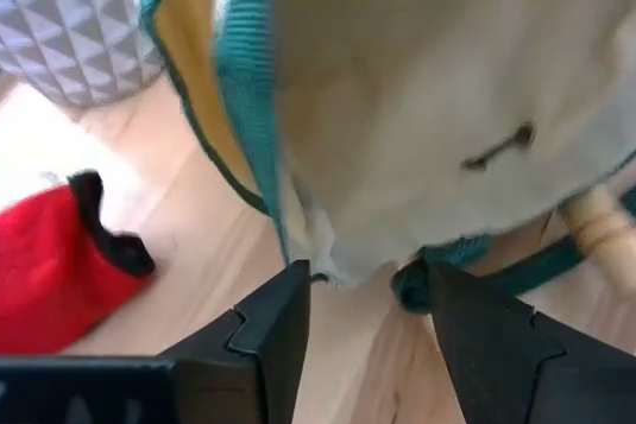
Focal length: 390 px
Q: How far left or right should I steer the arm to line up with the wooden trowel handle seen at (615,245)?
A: About 8.1 centimetres right, I think.
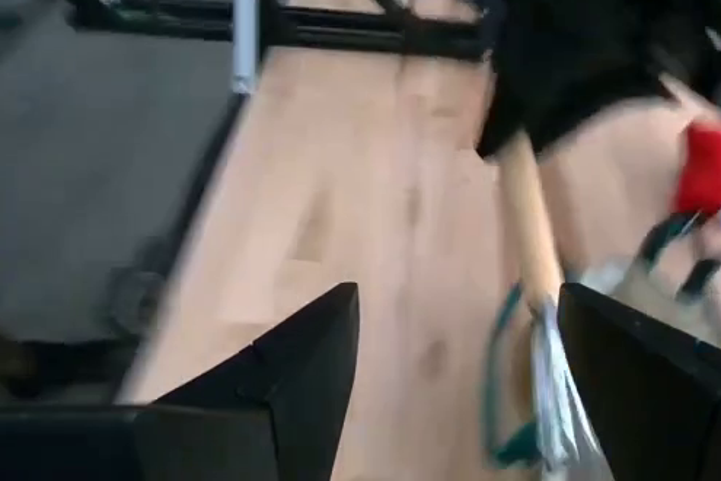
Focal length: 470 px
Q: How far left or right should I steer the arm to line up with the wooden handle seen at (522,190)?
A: About 3.6 centimetres right, I think.
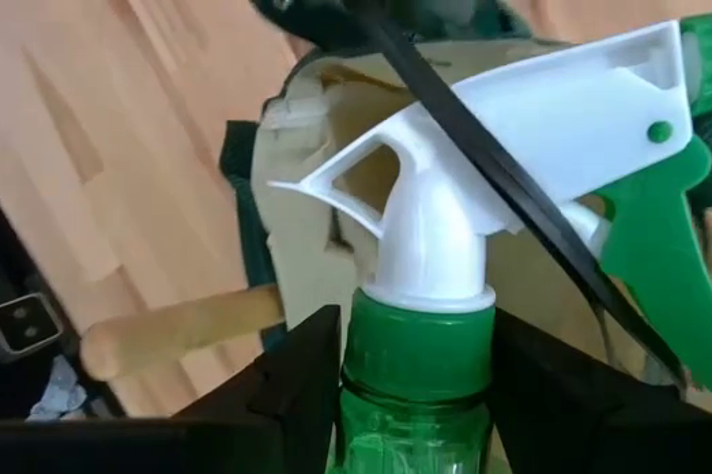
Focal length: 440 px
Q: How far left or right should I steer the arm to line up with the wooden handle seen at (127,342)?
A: About 8.0 centimetres left, I think.
